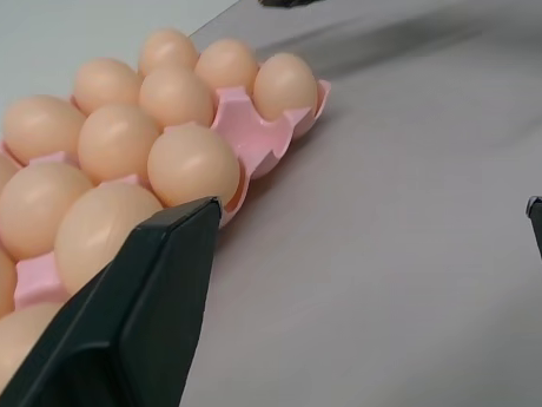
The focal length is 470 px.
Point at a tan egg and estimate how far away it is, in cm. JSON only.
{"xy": [93, 230], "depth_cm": 18.1}
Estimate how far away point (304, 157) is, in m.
0.287
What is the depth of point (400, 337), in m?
0.197
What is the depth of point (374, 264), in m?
0.226
